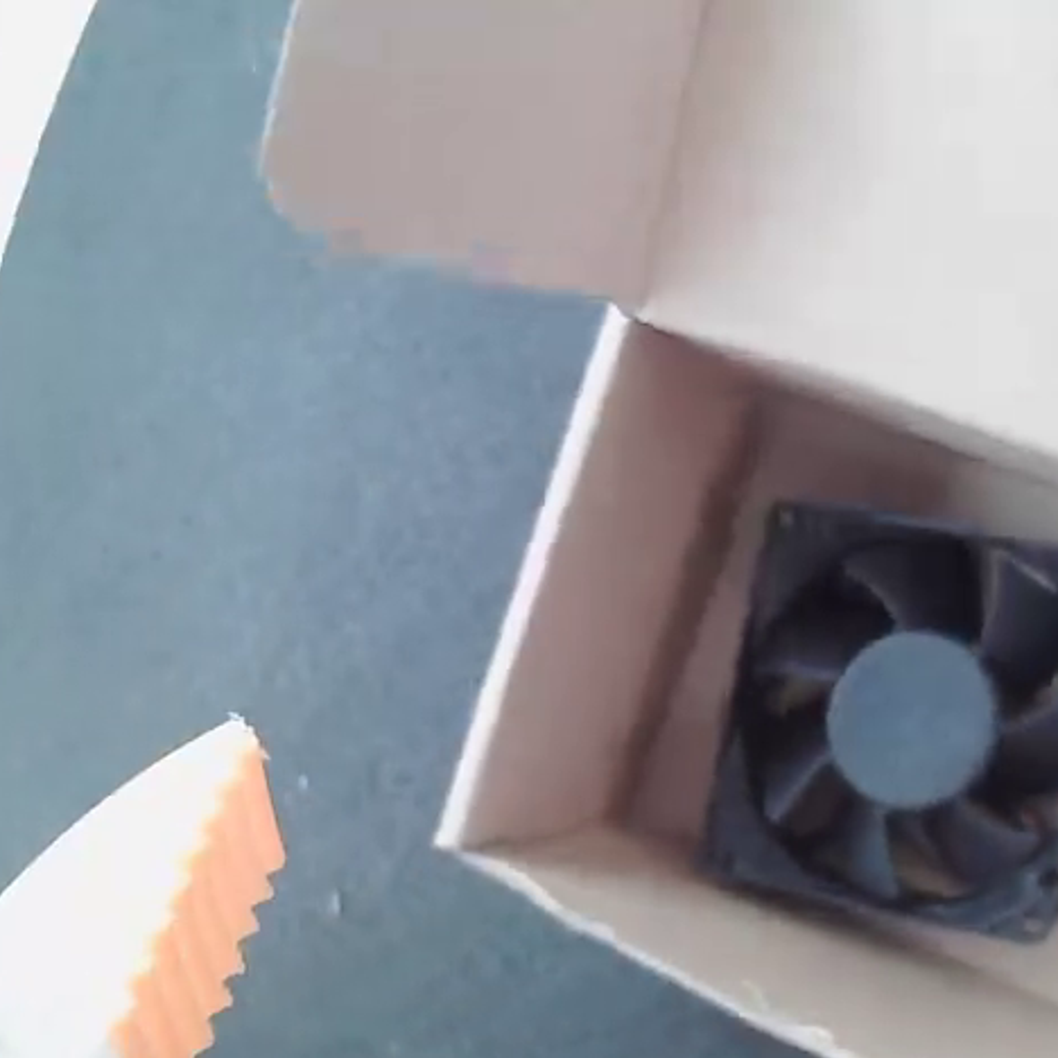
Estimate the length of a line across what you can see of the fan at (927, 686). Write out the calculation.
Actual size ≈ 9.1 cm
Edges: (887, 908), (956, 533)
Apparent size = sqrt((956 - 887)^2 + (908 - 533)^2) = 381 px
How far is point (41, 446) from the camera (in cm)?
47.3
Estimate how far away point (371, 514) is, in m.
0.397
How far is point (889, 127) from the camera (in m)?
0.229
